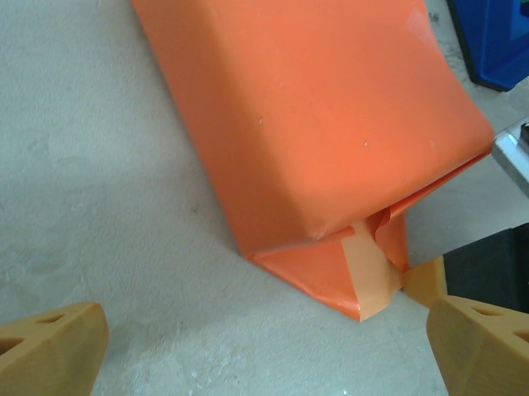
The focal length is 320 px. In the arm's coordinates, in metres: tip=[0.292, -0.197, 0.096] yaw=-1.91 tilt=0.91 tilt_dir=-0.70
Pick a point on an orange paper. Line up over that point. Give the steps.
Orange paper: at (327, 111)
Where the gripper would land: (196, 316)
Gap right in the image ≈ 0.030 m
Gap up in the image ≈ 0.083 m
Image right, in the arm's axes = (cos(yaw), sin(yaw)) = (cos(-1.91), sin(-1.91)) = (-0.333, -0.943)
Image up, in the arm's axes = (-sin(yaw), cos(yaw)) = (0.943, -0.333)
Move = gap right * image right + gap up * image up = 0.030 * (-0.333, -0.943) + 0.083 * (0.943, -0.333) = (0.068, -0.056) m
Goal = tip + move = (0.292, -0.197) + (0.068, -0.056) = (0.360, -0.253) m
Distance to move = sqrt(0.068^2 + (-0.056)^2) = 0.088 m
Lined up to begin with (within 0.02 m)? 0.088 >= 0.02, so no
